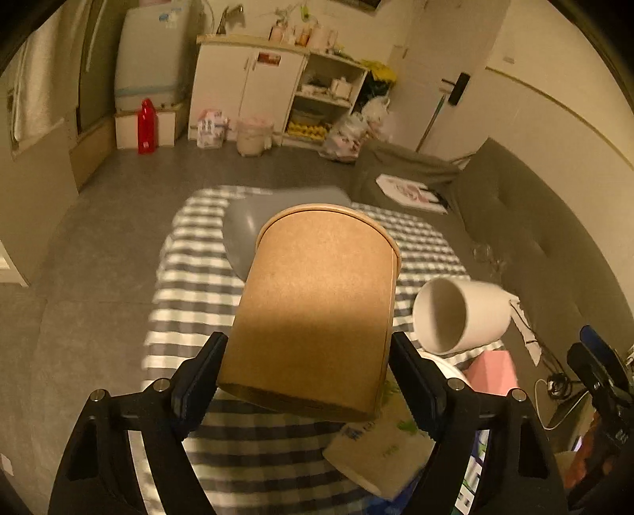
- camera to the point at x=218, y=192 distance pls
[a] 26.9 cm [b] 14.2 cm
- a
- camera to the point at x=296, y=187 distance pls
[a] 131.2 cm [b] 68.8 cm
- a
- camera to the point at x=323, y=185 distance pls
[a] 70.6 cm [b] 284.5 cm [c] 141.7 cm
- c
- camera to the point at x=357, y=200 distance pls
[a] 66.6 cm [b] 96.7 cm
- b
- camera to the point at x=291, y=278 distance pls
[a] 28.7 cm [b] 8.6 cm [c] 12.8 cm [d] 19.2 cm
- b
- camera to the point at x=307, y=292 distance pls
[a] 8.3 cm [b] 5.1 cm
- a
